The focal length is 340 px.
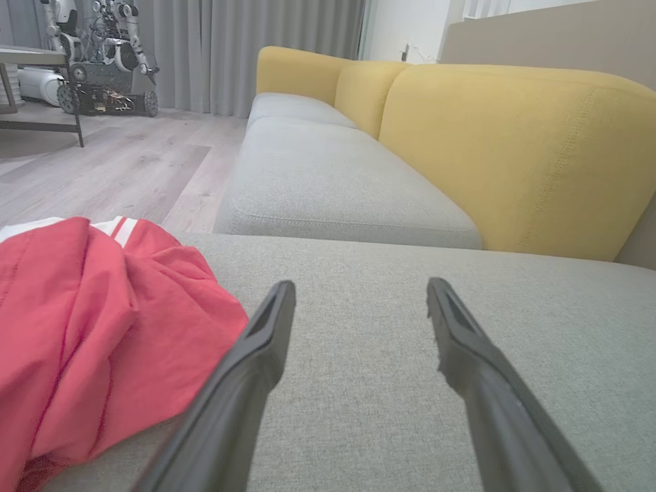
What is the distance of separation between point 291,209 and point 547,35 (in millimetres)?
1055

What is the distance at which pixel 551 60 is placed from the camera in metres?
0.989

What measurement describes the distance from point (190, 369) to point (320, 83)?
2.821m

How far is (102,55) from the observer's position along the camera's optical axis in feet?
9.249

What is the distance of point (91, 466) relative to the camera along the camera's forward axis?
183 millimetres

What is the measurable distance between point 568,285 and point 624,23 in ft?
2.698

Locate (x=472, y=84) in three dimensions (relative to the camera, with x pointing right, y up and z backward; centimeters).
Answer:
(39.9, 44.8, -90.2)

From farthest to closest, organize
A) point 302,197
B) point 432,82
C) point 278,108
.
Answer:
point 278,108
point 432,82
point 302,197

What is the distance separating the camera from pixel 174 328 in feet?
0.677

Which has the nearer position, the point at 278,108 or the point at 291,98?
the point at 278,108

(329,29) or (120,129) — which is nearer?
(120,129)

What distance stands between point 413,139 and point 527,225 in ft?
2.166

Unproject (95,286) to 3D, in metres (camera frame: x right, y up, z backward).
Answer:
(-0.124, -0.022, -0.186)

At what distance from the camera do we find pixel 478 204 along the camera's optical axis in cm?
79.8

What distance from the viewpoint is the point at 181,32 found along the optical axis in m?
3.164

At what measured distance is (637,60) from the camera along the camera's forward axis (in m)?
0.725

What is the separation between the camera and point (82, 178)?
1541 millimetres

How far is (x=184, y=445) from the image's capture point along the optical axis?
62 millimetres

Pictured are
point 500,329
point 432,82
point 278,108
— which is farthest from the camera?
point 278,108

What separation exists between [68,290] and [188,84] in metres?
3.714

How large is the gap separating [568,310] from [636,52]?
2.639ft

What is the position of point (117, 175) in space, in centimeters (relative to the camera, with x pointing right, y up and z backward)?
(-97.3, 32.7, -163.3)

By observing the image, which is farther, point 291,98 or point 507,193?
point 291,98
